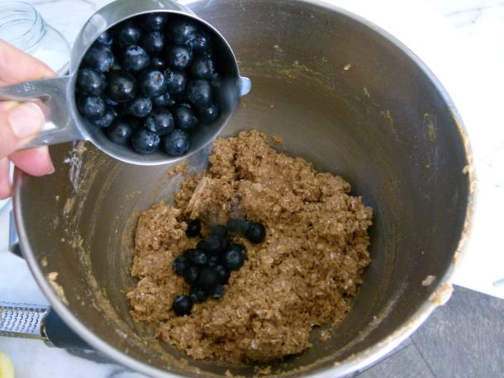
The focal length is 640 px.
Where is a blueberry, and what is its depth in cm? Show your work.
Location: (121, 86)
Endpoints: (113, 71), (127, 101)
Size in the image = sqrt((127 - 113)^2 + (101 - 71)^2) = 33 px
Physical size: about 1.5 cm
Distance = focal length * physical size / size in the image = 640 * 1.5 / 33 = 29.1 cm
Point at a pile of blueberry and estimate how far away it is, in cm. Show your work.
Location: (149, 82)
Endpoints: (90, 123), (211, 40)
Size in the image = sqrt((211 - 90)^2 + (123 - 40)^2) = 147 px
Physical size: about 6.9 cm
Distance = focal length * physical size / size in the image = 640 * 6.9 / 147 = 30.0 cm
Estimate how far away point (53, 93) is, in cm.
28.2
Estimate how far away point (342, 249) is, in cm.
35.8
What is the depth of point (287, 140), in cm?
41.1
